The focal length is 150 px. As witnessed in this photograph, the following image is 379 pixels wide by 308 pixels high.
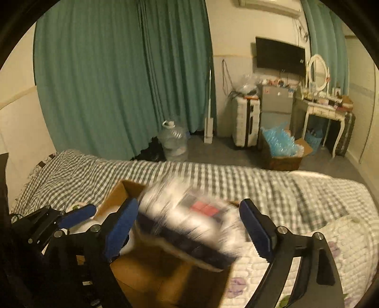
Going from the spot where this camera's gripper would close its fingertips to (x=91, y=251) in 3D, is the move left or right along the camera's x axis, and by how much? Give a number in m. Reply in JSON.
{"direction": "left", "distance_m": 0.049}

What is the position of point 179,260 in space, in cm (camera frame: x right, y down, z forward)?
(-1.5, 17.0, 20.3)

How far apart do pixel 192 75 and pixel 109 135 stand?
1.267 m

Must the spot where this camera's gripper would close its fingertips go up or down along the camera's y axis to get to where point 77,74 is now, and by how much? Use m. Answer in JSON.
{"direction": "up", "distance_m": 0.669}

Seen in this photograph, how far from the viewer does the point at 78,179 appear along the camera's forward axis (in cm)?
43.4

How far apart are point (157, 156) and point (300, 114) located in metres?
1.845

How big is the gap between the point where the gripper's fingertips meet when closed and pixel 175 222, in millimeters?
25

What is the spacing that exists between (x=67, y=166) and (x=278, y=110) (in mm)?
1816

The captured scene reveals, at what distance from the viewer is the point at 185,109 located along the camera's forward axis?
1989mm

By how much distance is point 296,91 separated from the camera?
1.347 m

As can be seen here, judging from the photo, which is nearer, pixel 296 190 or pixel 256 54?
pixel 296 190

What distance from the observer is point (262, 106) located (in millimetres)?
1328

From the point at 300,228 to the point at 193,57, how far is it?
200.5cm

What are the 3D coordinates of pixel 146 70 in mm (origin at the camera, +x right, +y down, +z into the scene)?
(-573, -1196, 1657)

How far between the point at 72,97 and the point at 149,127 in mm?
1222

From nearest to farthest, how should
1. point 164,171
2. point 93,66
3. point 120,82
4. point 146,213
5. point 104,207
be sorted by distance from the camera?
1. point 146,213
2. point 104,207
3. point 164,171
4. point 93,66
5. point 120,82

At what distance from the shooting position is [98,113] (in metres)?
1.038

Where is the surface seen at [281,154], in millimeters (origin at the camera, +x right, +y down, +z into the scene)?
(825, -45, 1121)

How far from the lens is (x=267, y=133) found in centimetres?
124.5

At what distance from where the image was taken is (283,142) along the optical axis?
112.5 centimetres

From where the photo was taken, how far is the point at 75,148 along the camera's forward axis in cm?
83.9

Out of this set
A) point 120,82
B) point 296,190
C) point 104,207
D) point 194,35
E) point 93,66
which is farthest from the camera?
point 194,35

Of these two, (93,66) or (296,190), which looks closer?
(296,190)

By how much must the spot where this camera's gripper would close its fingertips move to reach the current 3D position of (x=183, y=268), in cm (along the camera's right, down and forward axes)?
(-1.0, 14.2, 6.3)

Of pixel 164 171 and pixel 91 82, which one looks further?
pixel 91 82

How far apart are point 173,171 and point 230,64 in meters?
1.695

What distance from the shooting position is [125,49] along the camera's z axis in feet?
3.792
